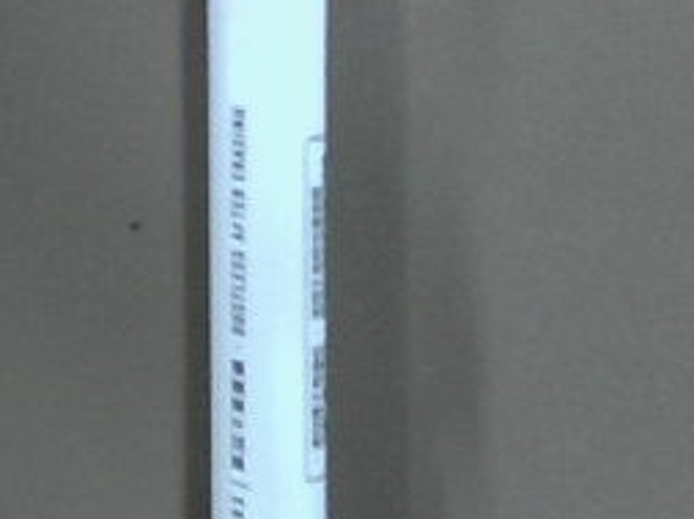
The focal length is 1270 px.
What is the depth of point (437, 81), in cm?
17.8
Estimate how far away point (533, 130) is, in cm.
17.8
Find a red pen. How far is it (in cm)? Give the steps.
Pixel: (270, 350)
Opposite edges: (209, 336), (325, 336)
Apparent size = 325 - 209 = 116 px
Actual size ~ 1.5 cm
Distance from the camera = focal length * actual size / apparent size = 1270 * 1.5 / 116 = 16.4 cm
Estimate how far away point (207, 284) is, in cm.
17.8
